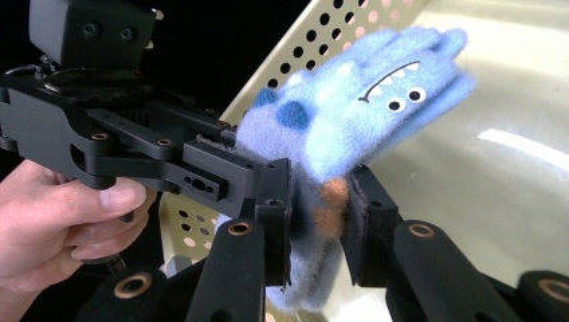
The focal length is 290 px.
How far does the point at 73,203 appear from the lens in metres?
0.133

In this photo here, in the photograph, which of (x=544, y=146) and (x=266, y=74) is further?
(x=266, y=74)

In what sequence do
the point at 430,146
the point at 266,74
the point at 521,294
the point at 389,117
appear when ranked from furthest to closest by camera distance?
the point at 266,74, the point at 430,146, the point at 389,117, the point at 521,294

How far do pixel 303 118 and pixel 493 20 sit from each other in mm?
177

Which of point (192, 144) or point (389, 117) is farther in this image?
point (192, 144)

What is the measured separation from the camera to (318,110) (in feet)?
0.389

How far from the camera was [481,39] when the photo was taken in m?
0.201

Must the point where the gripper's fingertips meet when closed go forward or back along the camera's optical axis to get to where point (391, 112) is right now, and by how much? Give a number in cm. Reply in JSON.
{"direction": "back", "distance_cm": 2.8}

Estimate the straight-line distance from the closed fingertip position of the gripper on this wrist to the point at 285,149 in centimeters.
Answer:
1.8

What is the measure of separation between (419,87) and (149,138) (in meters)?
0.100

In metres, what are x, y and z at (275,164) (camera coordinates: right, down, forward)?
(-0.003, 0.001, 0.111)

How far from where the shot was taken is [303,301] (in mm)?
100

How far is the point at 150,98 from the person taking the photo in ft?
0.544

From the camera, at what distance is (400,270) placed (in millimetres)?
63

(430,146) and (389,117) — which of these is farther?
(430,146)

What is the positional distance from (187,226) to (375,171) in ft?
0.500

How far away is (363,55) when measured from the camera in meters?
0.101

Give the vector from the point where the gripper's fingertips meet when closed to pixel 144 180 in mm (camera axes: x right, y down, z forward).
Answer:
(-70, 2, 16)

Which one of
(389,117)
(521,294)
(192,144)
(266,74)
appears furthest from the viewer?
(266,74)

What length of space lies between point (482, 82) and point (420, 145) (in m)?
0.055

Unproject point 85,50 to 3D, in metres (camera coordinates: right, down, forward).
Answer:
(-0.097, -0.054, 0.142)

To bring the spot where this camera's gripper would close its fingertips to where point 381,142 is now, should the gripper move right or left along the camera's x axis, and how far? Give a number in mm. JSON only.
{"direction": "right", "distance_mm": 22}

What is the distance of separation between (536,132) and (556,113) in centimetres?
1.3

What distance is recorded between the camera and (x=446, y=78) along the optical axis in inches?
3.18

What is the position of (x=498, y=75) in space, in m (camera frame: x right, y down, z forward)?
(0.136, -0.054, 0.183)

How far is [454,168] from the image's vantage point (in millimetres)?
178

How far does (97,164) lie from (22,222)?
0.215 feet
